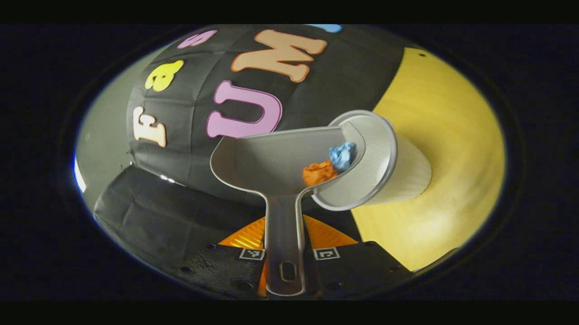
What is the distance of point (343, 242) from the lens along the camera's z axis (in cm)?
8.1

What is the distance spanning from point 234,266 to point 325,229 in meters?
0.075

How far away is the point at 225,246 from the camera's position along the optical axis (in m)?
0.068

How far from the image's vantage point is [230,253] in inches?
2.47

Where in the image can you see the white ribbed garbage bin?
(398,172)

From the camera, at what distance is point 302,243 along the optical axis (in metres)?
0.085

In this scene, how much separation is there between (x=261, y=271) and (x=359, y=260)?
0.169 ft

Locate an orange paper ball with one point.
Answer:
(319, 172)

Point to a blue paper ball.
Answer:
(342, 155)

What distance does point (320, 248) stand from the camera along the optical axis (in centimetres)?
7.6

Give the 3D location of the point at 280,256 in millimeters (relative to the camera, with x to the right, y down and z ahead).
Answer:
(-6, 74, 81)

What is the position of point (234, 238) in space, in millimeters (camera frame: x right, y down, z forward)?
(-41, 63, 87)

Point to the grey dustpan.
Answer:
[276,157]

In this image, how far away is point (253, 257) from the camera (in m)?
0.062

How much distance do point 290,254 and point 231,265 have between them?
1.78 inches

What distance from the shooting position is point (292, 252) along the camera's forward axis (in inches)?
3.33

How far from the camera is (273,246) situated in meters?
0.088
